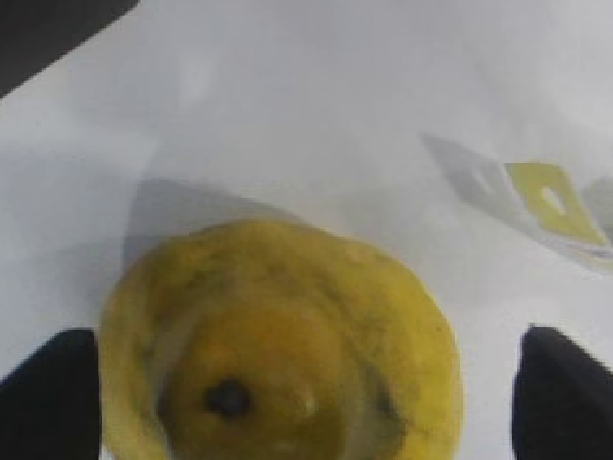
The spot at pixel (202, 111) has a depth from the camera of 190 millimetres.
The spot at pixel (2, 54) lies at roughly 149 millimetres from the camera.
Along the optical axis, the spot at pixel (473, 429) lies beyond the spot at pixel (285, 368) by 94 millimetres.
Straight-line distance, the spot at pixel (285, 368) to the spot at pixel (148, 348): 34 millimetres.
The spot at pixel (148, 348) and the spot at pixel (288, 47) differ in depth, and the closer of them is the spot at pixel (148, 348).
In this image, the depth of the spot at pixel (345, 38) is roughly 195 millimetres.
